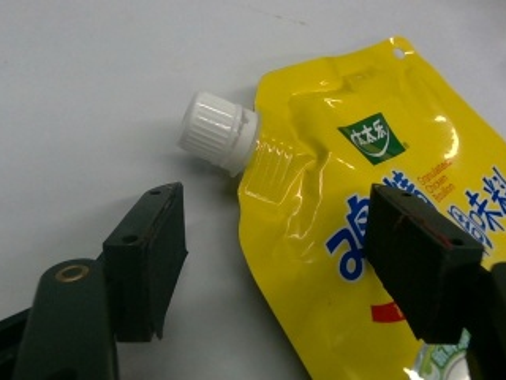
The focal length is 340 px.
Input: What's the minimum gripper opening that fits around the white cap? Reply in plain English.
Output: Width-wise, the white cap comes in at 2.3 cm.
Input: Tell me the distance from the viewpoint to the white cap. Reply in plain English.
Output: The camera is separated from the white cap by 10.5 cm.
